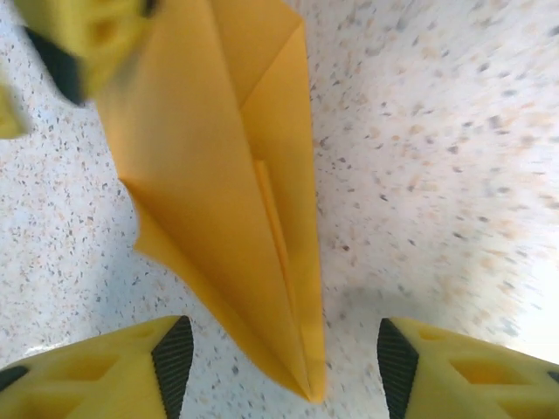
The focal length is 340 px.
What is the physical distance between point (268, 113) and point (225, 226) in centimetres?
4.6

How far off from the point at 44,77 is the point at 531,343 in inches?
9.74

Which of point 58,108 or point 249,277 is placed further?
point 58,108

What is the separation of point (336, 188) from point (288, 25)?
0.060 m

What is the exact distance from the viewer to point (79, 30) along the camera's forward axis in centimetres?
8.4

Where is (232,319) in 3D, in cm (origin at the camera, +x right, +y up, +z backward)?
(-2.0, -4.7, -14.6)

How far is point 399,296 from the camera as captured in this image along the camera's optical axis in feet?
0.375

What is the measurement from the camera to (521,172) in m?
0.095

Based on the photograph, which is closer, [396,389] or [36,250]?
[396,389]

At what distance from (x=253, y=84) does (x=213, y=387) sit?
5.26 inches

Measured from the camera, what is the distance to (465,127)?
3.95 inches

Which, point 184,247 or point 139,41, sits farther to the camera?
point 184,247

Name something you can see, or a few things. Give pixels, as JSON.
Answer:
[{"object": "orange-yellow paper plane", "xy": [219, 175]}]

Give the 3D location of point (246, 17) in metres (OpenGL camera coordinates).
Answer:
(-0.012, 0.068, -0.119)

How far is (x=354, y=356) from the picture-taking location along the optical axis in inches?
4.88

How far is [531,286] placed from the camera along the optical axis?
98mm

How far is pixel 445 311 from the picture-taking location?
0.109 metres

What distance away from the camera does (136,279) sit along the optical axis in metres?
0.171
